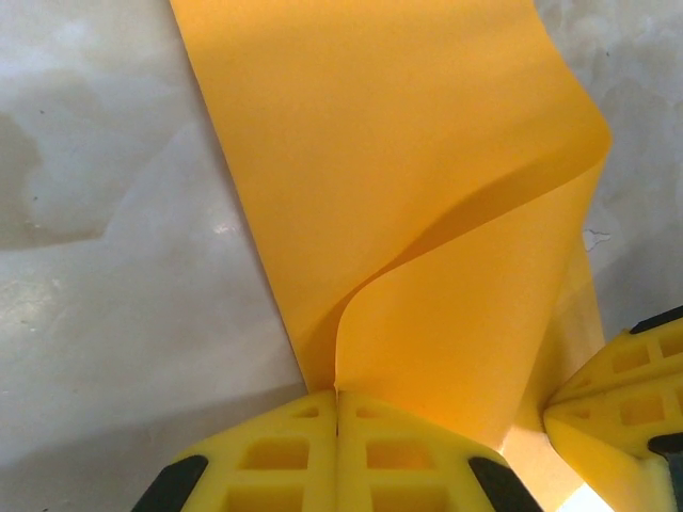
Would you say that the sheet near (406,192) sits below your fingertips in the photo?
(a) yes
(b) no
b
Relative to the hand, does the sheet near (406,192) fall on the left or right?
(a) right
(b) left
a
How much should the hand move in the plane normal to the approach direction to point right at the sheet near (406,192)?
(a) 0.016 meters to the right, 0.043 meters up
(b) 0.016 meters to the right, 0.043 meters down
a
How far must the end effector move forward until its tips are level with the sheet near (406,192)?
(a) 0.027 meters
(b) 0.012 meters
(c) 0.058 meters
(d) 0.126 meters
a
